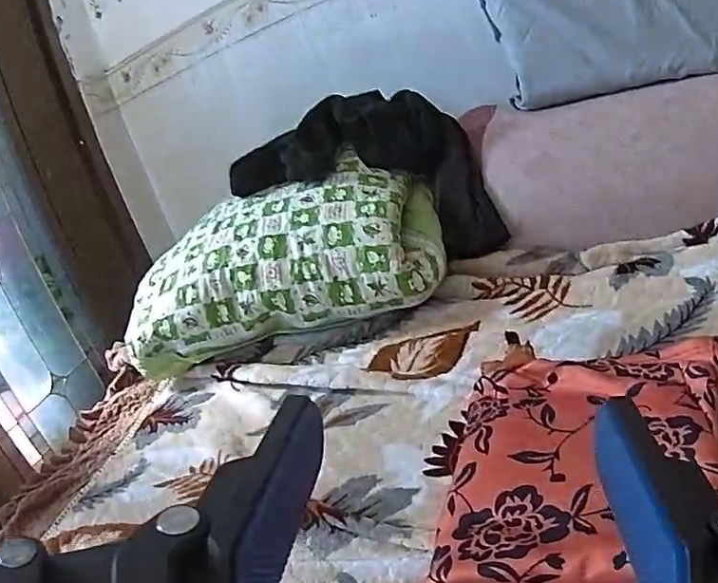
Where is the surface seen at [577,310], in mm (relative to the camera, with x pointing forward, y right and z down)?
(669, 262, 26)

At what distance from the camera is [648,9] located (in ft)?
2.33

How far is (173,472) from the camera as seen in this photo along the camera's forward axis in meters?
0.68

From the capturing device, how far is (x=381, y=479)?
1.789 feet

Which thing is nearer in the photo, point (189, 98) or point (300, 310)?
point (300, 310)

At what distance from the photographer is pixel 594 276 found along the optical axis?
708 mm

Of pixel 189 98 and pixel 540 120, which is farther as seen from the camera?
pixel 189 98

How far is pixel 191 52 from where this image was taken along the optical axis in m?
1.21

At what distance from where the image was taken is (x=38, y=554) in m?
0.08

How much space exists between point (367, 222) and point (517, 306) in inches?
8.92

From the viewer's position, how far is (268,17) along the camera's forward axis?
1103mm

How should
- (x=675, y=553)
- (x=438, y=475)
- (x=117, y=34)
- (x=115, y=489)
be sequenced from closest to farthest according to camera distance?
(x=675, y=553) → (x=438, y=475) → (x=115, y=489) → (x=117, y=34)

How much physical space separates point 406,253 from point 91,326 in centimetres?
87.3

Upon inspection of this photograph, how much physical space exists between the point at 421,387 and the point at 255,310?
0.28 metres

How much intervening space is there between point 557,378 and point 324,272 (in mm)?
360

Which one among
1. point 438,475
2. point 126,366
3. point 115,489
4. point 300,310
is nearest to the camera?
point 438,475

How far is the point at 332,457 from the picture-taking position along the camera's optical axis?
60.5 centimetres

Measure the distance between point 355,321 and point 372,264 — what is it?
0.12 m

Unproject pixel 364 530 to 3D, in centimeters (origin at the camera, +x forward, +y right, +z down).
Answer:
(47.7, -0.1, 20.7)

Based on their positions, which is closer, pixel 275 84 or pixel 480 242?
pixel 480 242

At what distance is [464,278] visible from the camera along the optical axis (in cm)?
81.8

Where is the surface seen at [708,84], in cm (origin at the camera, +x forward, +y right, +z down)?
(68.8, 49.3, -29.5)

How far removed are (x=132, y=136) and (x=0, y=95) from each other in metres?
0.39
